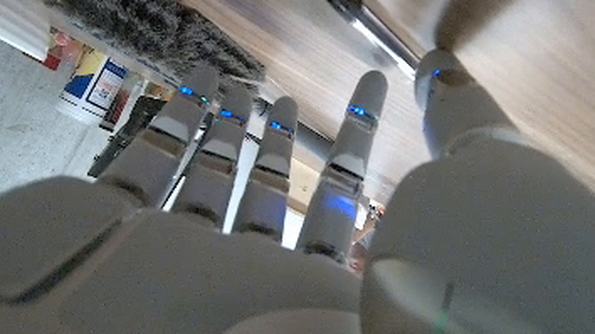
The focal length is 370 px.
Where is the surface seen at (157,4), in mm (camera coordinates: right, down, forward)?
(-81, -88, 220)

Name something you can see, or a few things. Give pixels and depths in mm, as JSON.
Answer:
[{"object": "brush bristles", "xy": [140, 0], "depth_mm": 214}]

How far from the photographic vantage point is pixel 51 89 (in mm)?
1233

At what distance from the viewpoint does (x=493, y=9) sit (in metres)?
0.104

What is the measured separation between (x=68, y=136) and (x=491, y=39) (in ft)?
5.500

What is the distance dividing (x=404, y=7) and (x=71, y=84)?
103.6 cm

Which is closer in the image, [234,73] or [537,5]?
[537,5]

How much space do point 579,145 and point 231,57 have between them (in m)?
0.205

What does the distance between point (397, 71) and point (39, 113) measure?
1366mm

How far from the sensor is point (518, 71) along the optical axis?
125 mm

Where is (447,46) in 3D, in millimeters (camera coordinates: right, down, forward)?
(56, -42, 133)

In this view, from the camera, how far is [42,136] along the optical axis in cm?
132.5

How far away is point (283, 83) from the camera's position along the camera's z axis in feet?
0.943

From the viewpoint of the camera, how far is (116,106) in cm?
110.5

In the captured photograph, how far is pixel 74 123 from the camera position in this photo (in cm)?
149.7

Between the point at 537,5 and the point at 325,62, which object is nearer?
the point at 537,5

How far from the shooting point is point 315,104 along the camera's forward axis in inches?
11.87
